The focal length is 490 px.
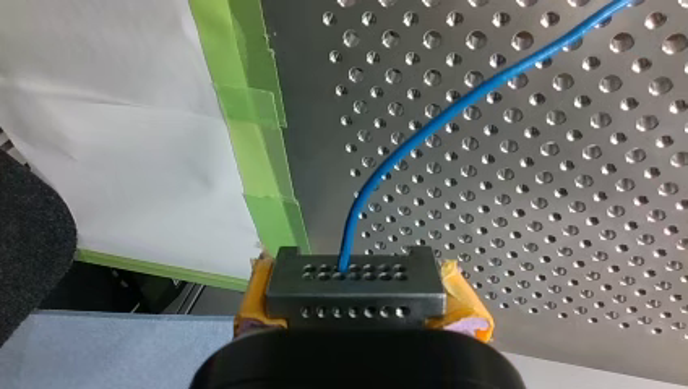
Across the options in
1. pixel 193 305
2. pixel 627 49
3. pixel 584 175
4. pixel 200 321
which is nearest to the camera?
pixel 627 49

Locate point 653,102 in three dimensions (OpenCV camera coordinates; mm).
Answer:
(140, -48, 224)

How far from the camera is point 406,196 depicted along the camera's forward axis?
0.314 meters

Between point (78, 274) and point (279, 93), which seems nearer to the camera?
point (279, 93)

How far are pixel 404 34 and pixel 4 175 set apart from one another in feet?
1.336

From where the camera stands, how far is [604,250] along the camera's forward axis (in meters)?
0.298

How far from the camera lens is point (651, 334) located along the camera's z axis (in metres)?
0.342

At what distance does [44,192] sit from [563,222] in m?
0.452

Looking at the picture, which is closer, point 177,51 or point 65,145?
point 177,51

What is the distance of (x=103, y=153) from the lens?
0.389 meters

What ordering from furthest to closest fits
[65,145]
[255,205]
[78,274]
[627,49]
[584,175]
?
[78,274] > [65,145] > [255,205] > [584,175] > [627,49]

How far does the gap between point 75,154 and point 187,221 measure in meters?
0.104

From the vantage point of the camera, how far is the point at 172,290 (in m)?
1.001

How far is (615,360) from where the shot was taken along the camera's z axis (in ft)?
1.237

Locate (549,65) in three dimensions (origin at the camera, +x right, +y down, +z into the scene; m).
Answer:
(0.094, -0.066, 0.227)

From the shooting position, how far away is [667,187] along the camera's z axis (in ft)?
0.836

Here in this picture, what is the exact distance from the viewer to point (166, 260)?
483mm

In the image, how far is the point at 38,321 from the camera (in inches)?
19.47

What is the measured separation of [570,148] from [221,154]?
220mm

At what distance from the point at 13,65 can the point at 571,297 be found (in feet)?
1.396

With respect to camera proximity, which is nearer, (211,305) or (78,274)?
(78,274)

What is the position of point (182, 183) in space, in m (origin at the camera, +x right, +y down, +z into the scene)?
(-0.127, -0.019, 0.381)
